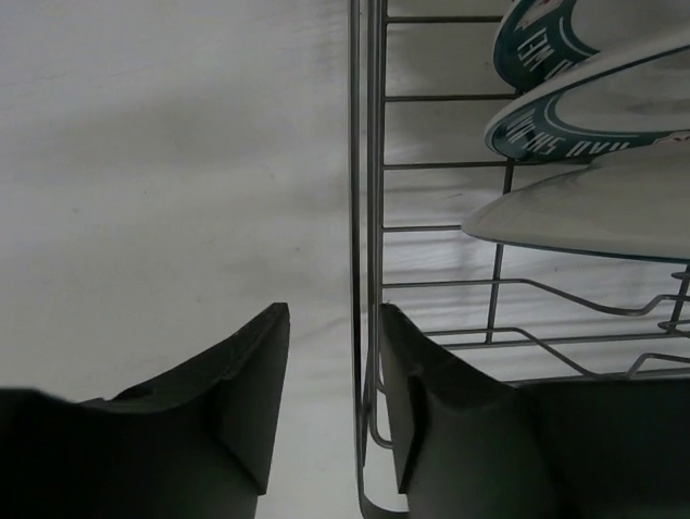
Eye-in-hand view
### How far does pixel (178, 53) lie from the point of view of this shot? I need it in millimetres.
192 millimeters

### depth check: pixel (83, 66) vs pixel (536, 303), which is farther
pixel (536, 303)

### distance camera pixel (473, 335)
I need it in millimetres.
262 millimeters

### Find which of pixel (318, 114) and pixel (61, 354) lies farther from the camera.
pixel (61, 354)

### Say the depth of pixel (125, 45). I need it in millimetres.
189 millimeters

